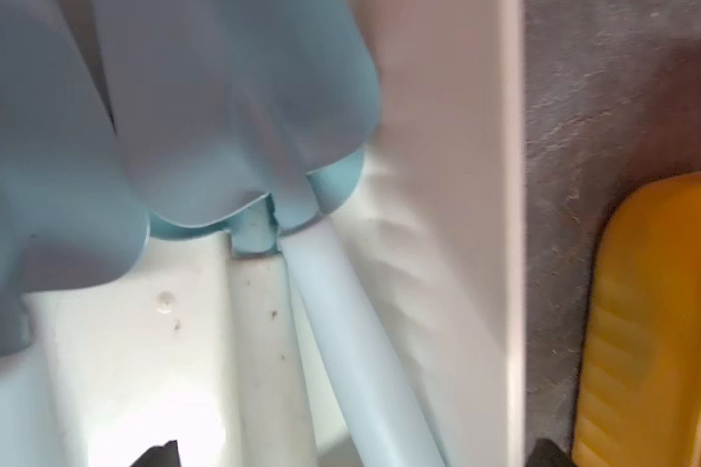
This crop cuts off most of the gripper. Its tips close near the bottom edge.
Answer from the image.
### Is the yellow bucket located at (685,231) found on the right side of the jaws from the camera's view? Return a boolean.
True

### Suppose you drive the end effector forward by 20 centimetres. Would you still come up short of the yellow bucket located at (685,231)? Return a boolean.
False

